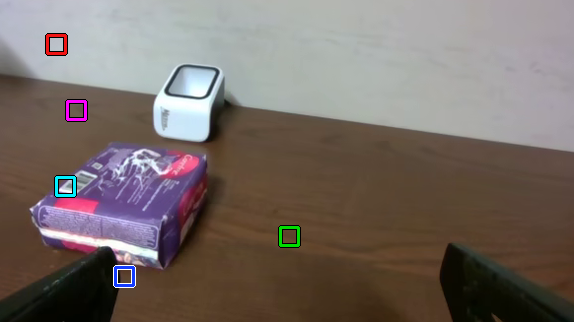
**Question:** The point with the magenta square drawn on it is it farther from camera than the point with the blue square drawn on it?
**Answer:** yep

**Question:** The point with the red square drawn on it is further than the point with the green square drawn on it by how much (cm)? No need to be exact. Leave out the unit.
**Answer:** 27

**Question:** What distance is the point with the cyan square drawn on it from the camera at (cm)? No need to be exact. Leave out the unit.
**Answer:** 28

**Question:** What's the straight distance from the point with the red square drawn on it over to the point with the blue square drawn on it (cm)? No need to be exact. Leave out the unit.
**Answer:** 56

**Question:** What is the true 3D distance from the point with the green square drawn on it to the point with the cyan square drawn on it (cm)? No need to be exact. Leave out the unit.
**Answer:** 21

